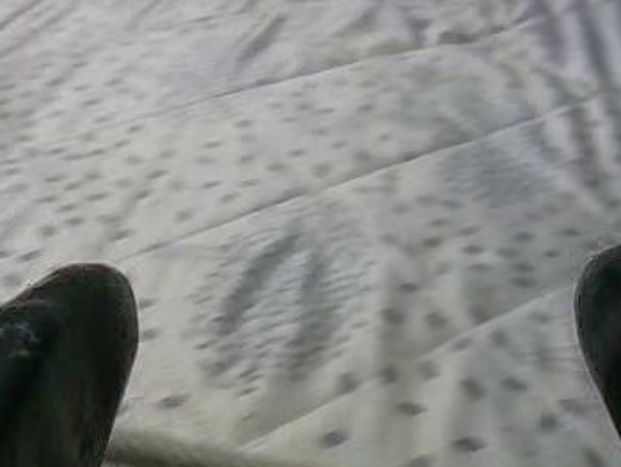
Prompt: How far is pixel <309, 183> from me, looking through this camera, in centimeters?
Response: The camera sees pixel <309, 183> at a depth of 33.4 cm.

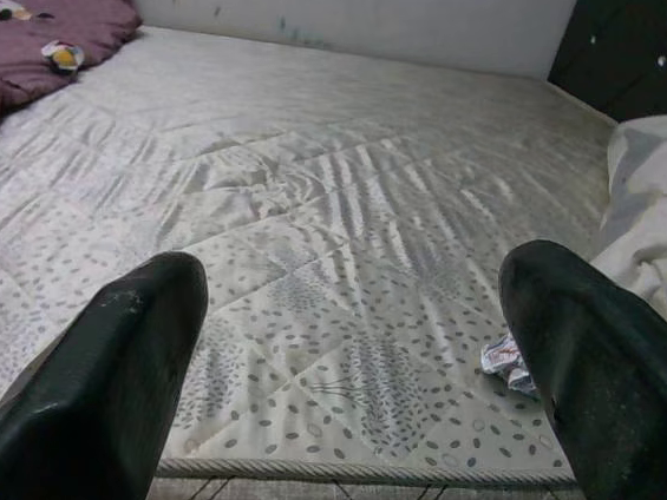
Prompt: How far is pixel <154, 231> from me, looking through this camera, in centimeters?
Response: The camera sees pixel <154, 231> at a depth of 51.9 cm.

